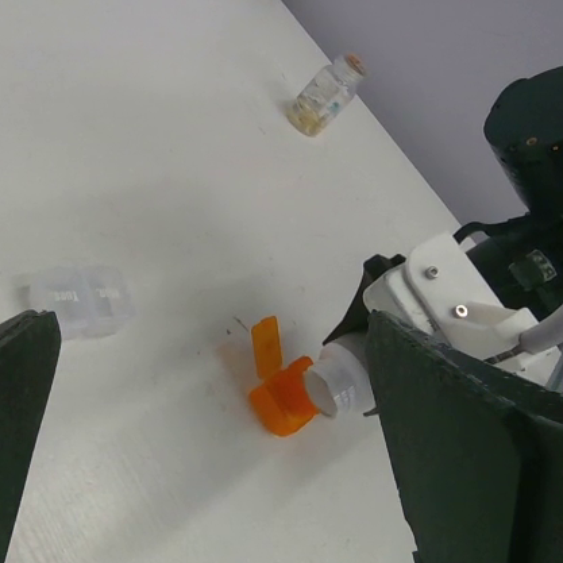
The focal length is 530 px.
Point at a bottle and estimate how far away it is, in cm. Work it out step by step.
Pixel: (330, 92)
Edge pixels: (295, 127), (359, 60)
Span in pixels = sqrt((359 - 295)^2 + (127 - 60)^2) = 93 px
Real span ≈ 10.0 cm
Depth = focal length * real span / span in pixels = 530 * 10.0 / 93 = 57.0 cm
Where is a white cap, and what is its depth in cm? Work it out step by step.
Pixel: (338, 388)
Edge pixels: (321, 351), (350, 410)
Span in pixels = sqrt((350 - 321)^2 + (410 - 351)^2) = 66 px
Real span ≈ 4.2 cm
Depth = focal length * real span / span in pixels = 530 * 4.2 / 66 = 33.7 cm
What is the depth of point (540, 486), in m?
0.068
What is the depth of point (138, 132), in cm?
46.9
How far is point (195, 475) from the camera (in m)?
0.320
